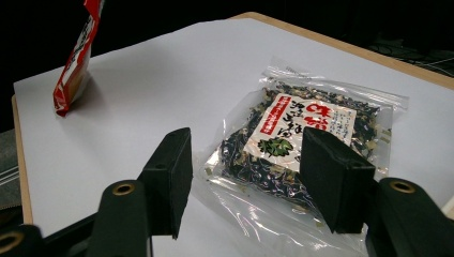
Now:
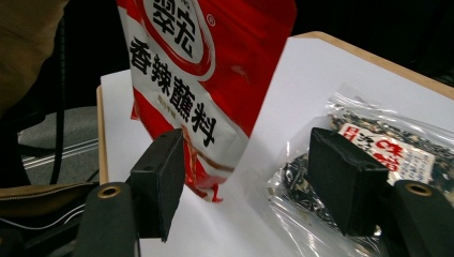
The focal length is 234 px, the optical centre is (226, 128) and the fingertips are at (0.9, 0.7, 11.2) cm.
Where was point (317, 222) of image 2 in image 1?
[256, 192]
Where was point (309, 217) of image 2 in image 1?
[248, 189]
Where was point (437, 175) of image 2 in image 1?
[359, 127]
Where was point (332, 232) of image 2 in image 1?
[271, 199]
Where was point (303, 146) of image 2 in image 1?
[239, 121]
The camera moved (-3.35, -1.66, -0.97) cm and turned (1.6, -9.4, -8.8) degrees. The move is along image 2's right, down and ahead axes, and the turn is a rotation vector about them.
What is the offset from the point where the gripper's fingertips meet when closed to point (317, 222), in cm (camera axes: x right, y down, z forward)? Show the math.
Same point in image 1: (256, 192)
Lens distortion: small
With the camera's turn undone = (256, 192) rotated by (-1.6, 9.4, 8.8) degrees = (285, 208)
Shift in x = 285 - 317 = -32 px
Pixels from centre = 285 - 226 = 59 px
Depth = (focal length * move right - pixels from centre * move ahead) / shift = (234 * (-3.35) - 59 * (-0.97)) / (-32) = (-783.9 - (-57.23)) / (-32) = -726.67 / (-32) = 22.7 cm
Right of the camera = (x - centre x) * depth / focal length = (317 - 226) * 22.7 / 234 = 8.8 cm
Down from the camera = (y - centre y) * depth / focal length = (222 - 128) * 22.7 / 234 = 9.1 cm
Offset = (right, down, depth) - fingertips = (8.8, 9.1, 22.7) - (0.9, 0.7, 11.2) = (7.9, 8.4, 11.5) cm
Between the fingers? no
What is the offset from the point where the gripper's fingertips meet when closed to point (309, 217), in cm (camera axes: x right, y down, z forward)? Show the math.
Same point in image 1: (248, 189)
Lens distortion: small
With the camera's turn undone = (248, 189) rotated by (-1.6, 9.4, 8.8) degrees = (277, 203)
Shift in x = 277 - 309 = -32 px
Pixels from centre = 277 - 226 = 51 px
Depth = (focal length * move right - pixels from centre * move ahead) / shift = (234 * (-3.35) - 51 * (-0.97)) / (-32) = (-783.9 - (-49.47)) / (-32) = -734.43 / (-32) = 23.0 cm
Right of the camera = (x - centre x) * depth / focal length = (309 - 226) * 23.0 / 234 = 8.2 cm
Down from the camera = (y - centre y) * depth / focal length = (217 - 128) * 23.0 / 234 = 8.7 cm
Offset = (right, down, depth) - fingertips = (8.2, 8.7, 23.0) - (0.9, 0.7, 11.2) = (7.3, 8.0, 11.8) cm
Between the fingers? no
